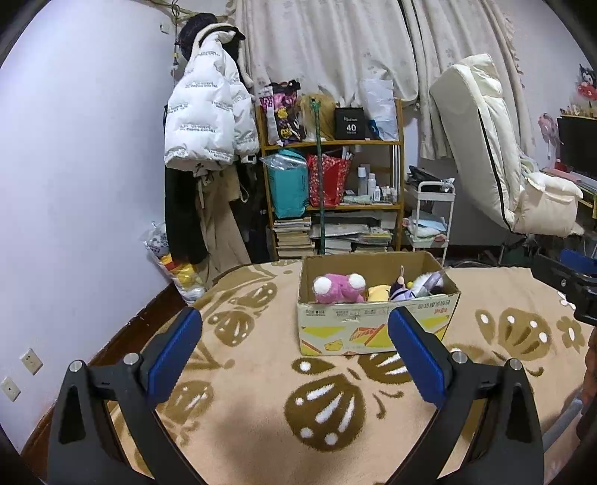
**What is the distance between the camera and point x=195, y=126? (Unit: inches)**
It's about 27.9 in away.

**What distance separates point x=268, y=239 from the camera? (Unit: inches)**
The camera is 49.7 in from point x=268, y=239.

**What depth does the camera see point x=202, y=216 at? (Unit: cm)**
Maybe 105.3 cm.

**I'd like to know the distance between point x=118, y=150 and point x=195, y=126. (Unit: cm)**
approx 50.4 cm

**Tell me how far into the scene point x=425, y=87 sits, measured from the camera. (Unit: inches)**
35.9 in from the camera.

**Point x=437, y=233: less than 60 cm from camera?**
No

